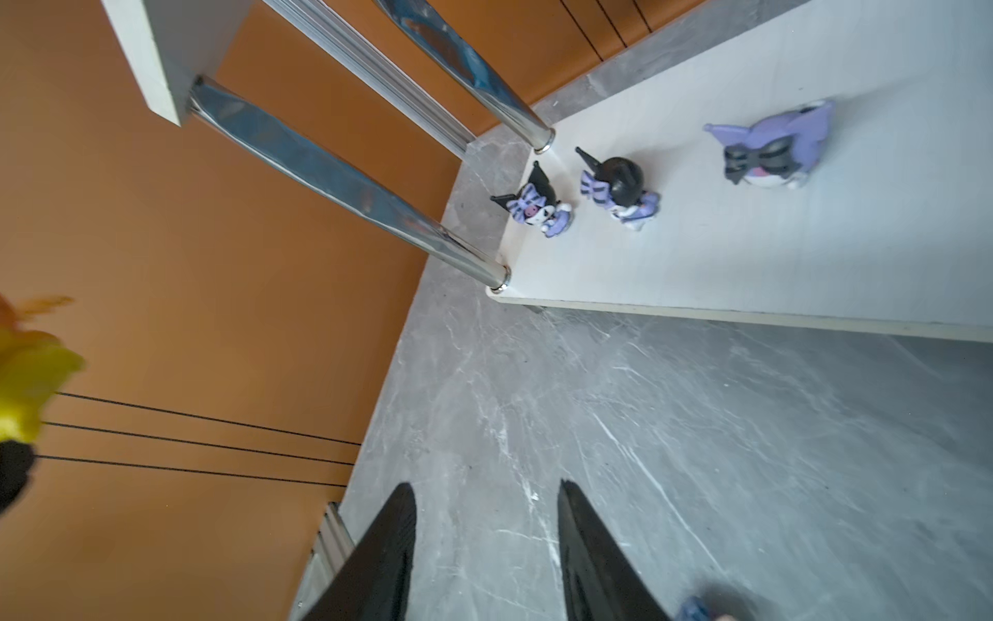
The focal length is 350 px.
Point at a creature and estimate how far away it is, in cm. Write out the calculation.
Position in the image: (773, 149)
Edge pixels: (769, 117), (783, 184)
Size in the image = sqrt((783 - 769)^2 + (184 - 117)^2) = 68 px
True size ≈ 3.2 cm
Distance = focal length * true size / size in the image = 350 * 3.2 / 68 = 16.5 cm
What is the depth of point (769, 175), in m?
0.175
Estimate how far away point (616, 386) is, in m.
0.297
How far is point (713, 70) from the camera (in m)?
0.256
